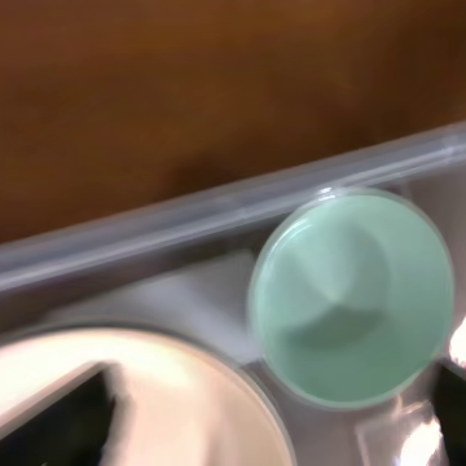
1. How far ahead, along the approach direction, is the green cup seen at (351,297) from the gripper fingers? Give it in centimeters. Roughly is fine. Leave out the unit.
15
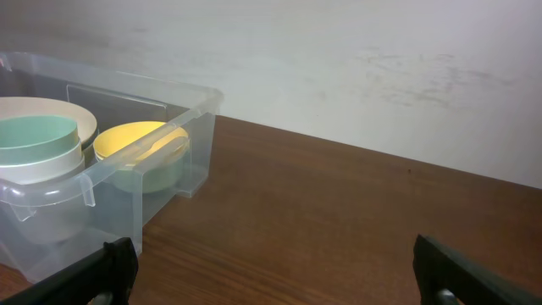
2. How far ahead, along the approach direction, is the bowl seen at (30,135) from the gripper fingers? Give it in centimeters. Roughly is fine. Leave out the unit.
18
